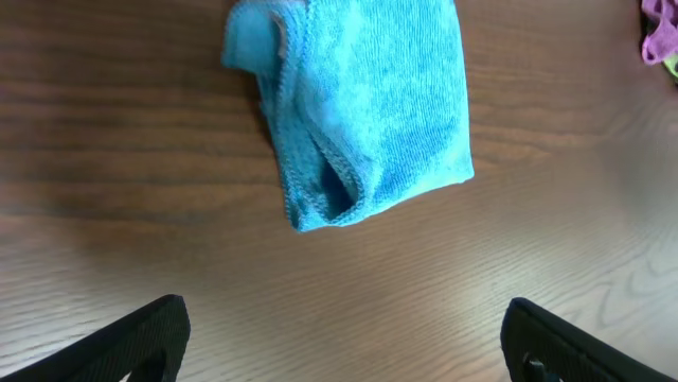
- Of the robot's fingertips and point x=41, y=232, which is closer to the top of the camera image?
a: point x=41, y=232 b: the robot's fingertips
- a: point x=41, y=232
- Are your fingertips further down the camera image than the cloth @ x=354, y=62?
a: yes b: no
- a: yes
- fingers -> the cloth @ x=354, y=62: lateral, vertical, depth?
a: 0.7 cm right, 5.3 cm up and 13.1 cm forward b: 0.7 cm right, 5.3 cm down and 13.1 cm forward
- a: 0.7 cm right, 5.3 cm up and 13.1 cm forward
